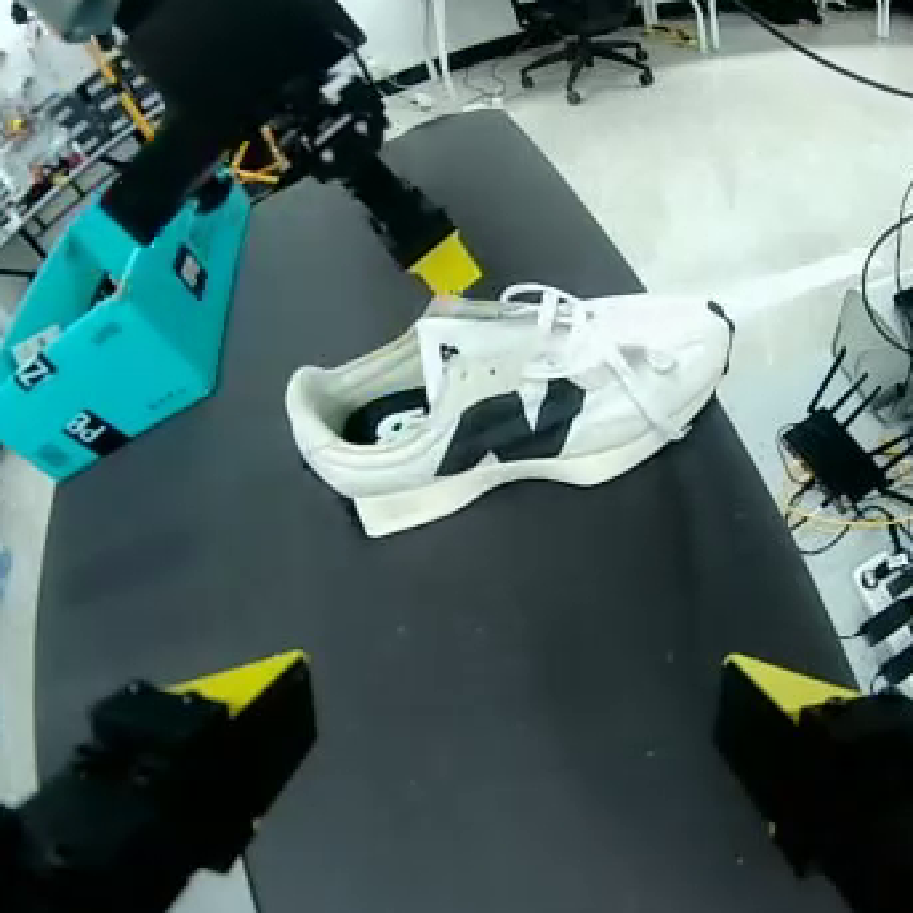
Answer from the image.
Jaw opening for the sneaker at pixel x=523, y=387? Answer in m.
0.118

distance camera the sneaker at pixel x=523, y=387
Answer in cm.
32.0

